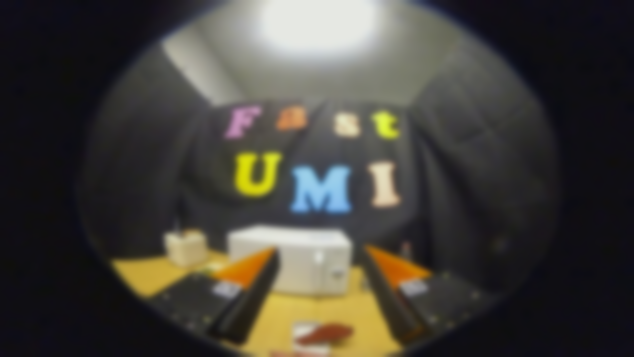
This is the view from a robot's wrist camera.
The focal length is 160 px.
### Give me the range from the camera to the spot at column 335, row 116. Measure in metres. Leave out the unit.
1.060

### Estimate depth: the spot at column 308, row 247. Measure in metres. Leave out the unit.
0.423

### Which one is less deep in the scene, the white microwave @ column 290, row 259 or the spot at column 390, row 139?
white microwave @ column 290, row 259

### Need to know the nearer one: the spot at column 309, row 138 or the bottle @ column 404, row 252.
bottle @ column 404, row 252

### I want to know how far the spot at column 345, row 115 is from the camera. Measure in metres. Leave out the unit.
1.062

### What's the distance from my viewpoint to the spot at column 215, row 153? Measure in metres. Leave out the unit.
0.956

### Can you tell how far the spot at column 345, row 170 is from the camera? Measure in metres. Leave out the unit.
0.932

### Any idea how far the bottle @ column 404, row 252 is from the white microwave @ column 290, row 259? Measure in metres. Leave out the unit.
0.381

